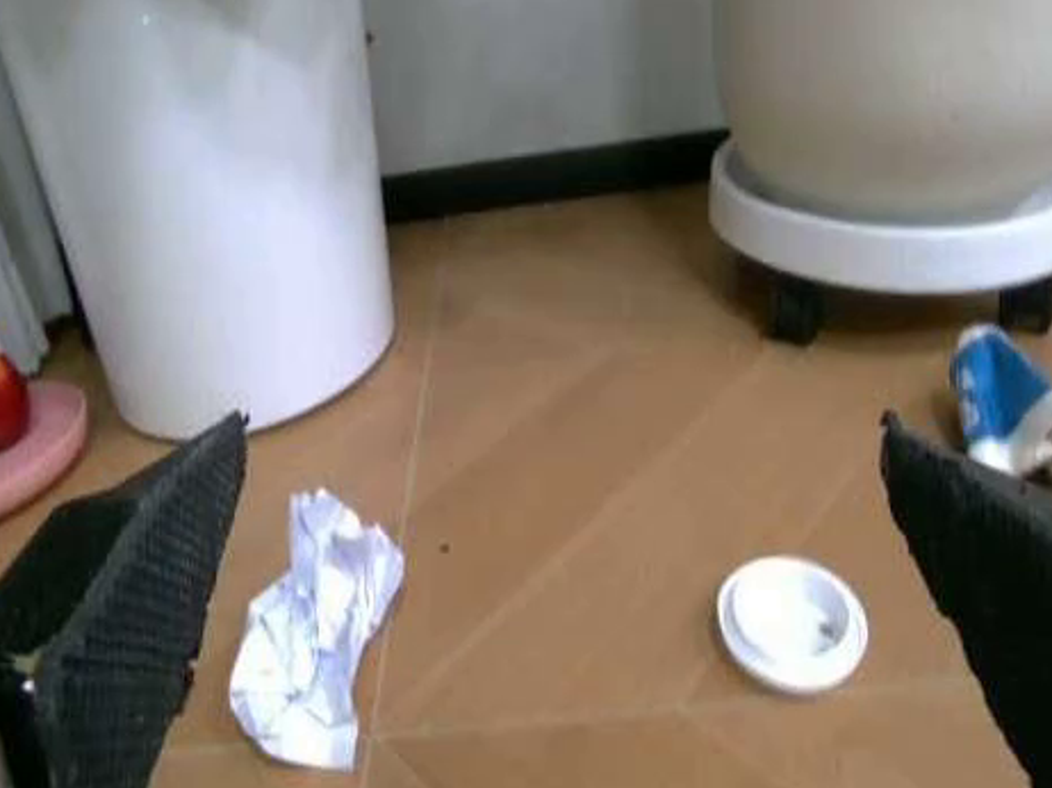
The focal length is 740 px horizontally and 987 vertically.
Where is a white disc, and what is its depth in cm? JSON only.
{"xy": [793, 625], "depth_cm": 49.9}
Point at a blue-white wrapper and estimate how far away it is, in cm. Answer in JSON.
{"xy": [1007, 406], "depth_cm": 59.3}
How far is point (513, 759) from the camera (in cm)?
46.5
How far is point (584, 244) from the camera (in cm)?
104.8
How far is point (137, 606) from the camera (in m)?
0.09
